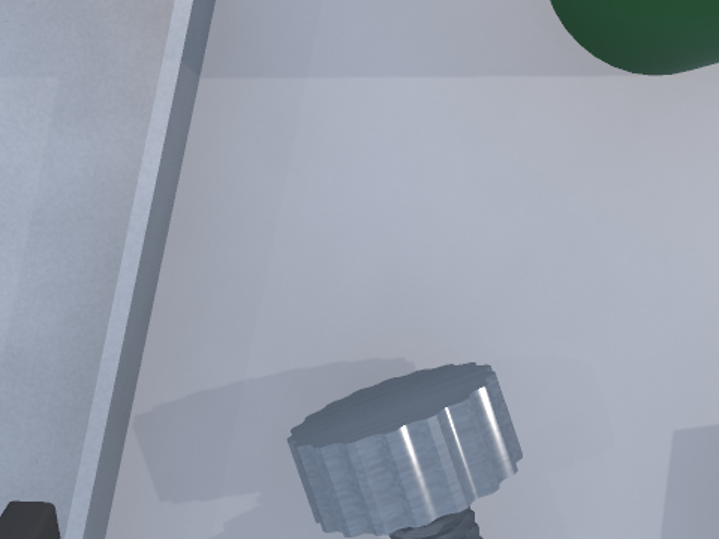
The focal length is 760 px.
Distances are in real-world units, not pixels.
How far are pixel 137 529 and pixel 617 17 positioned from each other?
0.433 ft

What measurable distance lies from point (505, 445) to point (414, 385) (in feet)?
0.074

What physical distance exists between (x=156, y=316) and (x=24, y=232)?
0.029 m

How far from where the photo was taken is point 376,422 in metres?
0.123

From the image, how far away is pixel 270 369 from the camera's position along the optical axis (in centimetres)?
15.1

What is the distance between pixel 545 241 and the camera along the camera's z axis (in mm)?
156

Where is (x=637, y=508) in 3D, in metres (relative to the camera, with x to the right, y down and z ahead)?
(0.058, 0.050, 0.159)

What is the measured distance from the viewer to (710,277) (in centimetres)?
15.9

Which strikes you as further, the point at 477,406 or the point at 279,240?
the point at 279,240

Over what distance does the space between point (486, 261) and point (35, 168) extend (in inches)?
3.54

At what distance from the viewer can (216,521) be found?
0.151m

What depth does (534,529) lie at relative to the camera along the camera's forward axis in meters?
0.157

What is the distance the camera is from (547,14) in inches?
6.09

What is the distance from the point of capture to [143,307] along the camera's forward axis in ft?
0.454

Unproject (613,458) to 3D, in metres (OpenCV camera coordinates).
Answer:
(0.053, 0.039, 0.158)
